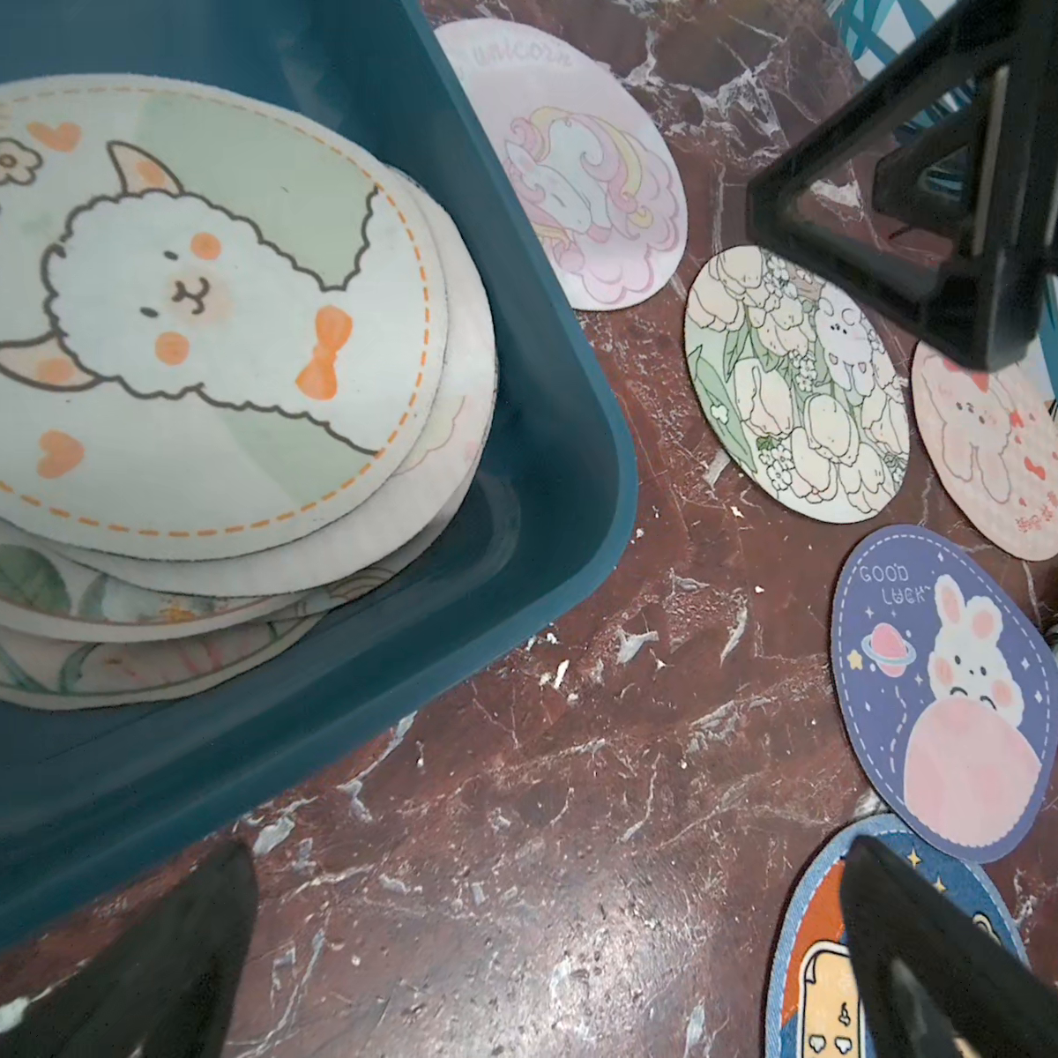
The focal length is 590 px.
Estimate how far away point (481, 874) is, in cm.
22.0
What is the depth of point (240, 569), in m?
0.194
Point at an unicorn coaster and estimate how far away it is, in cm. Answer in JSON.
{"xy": [576, 141], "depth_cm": 34.9}
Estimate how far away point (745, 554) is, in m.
0.317
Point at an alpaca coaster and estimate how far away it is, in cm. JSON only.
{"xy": [140, 280], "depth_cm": 19.9}
